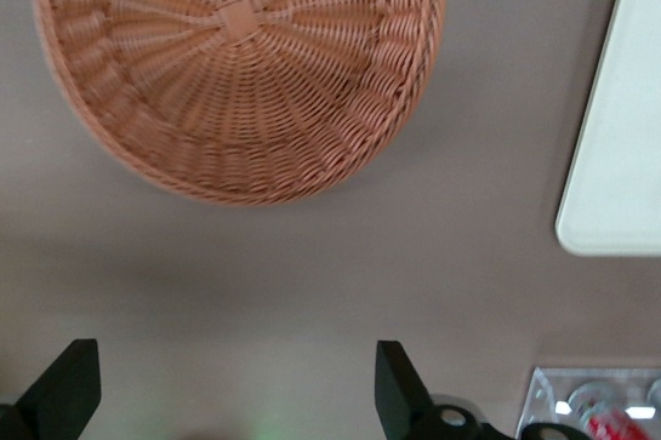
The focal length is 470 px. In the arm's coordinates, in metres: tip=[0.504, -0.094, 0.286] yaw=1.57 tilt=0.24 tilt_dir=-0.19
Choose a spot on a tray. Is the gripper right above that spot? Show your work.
Tray: at (617, 165)
Where the gripper would land: (273, 136)
Offset right in the image ≈ 0.313 m
Offset up in the image ≈ -0.032 m
Image right, in the arm's axes = (cos(yaw), sin(yaw)) = (cos(1.57), sin(1.57)) = (0.001, 1.000)
Image up, in the arm's axes = (-sin(yaw), cos(yaw)) = (-1.000, 0.001)
Move = offset right × image right + offset up × image up = 0.313 × (0.001, 1.000) + (-0.032) × (-1.000, 0.001) = (0.032, 0.313) m
New position = tip + move = (0.504, -0.094) + (0.032, 0.313) = (0.536, 0.219) m
Distance to move = √(0.032² + 0.313²) = 0.315 m
Lined up (within 0.02 m)? 0.315 ≥ 0.02, so no
